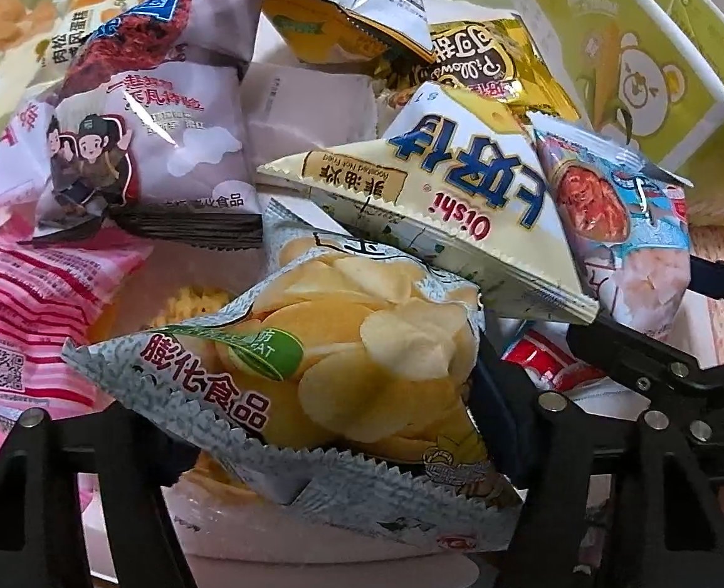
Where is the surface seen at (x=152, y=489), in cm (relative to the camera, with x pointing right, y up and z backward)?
(-3.6, -3.6, -5.4)

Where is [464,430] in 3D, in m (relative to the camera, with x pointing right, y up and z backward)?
(0.022, -0.030, -0.078)

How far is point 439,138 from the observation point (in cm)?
11.2

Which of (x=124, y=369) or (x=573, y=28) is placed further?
(x=573, y=28)

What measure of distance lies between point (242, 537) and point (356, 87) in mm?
225

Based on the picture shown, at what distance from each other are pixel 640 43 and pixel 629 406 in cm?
20.7

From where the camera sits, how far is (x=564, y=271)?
11.8cm

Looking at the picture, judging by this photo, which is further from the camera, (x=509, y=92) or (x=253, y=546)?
(x=509, y=92)

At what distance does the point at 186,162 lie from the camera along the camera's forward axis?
0.108m

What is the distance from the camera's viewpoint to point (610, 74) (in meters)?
0.183

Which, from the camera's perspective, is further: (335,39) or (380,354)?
(335,39)

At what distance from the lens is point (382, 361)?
2.91 inches

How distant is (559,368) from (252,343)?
0.125 metres

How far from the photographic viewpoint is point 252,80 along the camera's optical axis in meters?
0.168

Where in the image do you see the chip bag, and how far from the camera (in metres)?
[346,363], 0.072 metres

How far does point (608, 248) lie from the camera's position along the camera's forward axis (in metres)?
0.124

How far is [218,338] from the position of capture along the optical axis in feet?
0.232

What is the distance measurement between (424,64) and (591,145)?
0.099m
